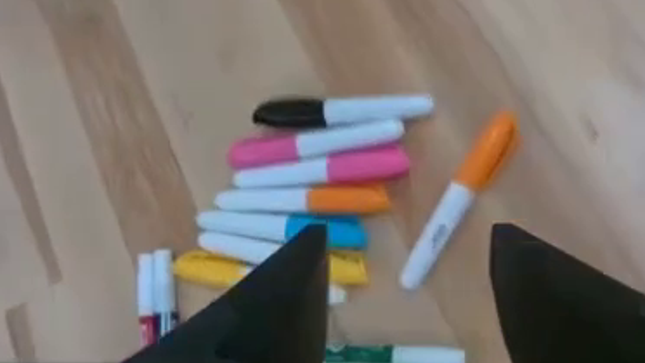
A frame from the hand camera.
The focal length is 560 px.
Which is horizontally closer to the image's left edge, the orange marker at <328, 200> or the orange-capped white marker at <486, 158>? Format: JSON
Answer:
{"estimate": "the orange marker"}
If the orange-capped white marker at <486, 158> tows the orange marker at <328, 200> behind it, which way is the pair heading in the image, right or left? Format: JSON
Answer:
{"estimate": "right"}
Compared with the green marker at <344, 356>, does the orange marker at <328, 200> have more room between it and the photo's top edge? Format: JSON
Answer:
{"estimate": "no"}
